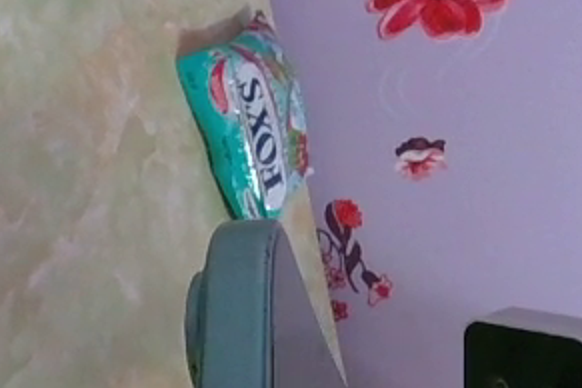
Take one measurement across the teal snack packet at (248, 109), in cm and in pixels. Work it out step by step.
Actual size ≈ 11.3 cm
Opposite edges: (224, 43), (283, 205)
Size in the image = √((283 − 224)² + (205 − 43)²) = 172 px
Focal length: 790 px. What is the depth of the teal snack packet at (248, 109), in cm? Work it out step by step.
Distance = focal length × actual size ÷ size in the image = 790 × 11.3 ÷ 172 = 51.9 cm
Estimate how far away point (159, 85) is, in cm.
44.2
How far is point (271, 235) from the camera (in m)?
0.09
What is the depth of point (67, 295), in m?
0.33
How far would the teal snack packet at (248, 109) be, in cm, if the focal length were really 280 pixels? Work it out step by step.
Distance = focal length × actual size ÷ size in the image = 280 × 11.3 ÷ 172 = 18.4 cm
